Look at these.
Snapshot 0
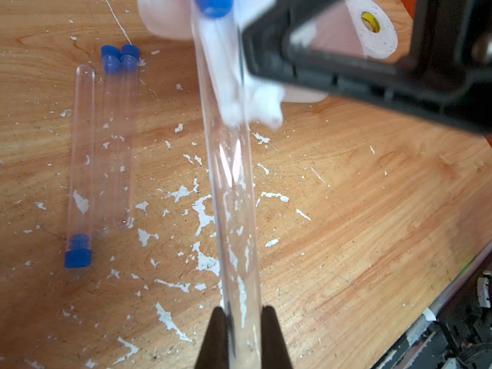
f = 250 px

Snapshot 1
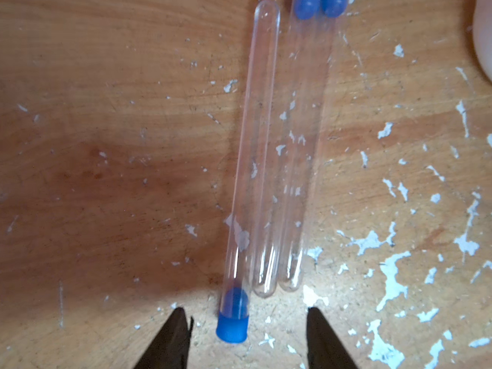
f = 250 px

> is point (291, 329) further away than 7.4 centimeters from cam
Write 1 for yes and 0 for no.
1
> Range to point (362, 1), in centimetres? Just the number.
14.3
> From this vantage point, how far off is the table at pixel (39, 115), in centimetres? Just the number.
12.5
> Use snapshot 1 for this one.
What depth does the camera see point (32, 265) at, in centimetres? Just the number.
12.7
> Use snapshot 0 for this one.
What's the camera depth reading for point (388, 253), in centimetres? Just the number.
29.7
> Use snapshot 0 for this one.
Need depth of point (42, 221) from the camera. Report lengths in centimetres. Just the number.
18.7
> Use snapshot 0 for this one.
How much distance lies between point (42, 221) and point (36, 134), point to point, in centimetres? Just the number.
6.6
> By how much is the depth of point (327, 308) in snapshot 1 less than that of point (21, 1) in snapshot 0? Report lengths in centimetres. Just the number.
8.1
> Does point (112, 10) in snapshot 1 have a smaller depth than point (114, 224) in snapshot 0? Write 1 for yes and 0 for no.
1
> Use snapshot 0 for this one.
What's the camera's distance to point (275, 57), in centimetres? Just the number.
8.4
